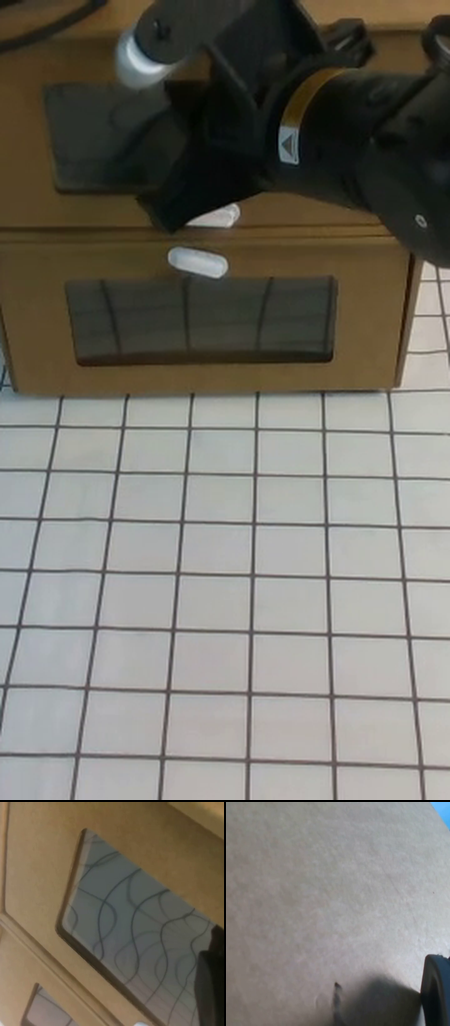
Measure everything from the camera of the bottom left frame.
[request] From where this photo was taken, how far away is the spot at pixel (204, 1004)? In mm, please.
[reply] 79 mm
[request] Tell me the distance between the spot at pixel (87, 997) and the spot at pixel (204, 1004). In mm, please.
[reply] 119 mm
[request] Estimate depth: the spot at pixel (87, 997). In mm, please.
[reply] 186 mm
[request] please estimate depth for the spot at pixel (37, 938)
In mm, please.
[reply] 195 mm
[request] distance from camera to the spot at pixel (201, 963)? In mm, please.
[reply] 107 mm
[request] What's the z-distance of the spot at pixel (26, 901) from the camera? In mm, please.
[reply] 183 mm
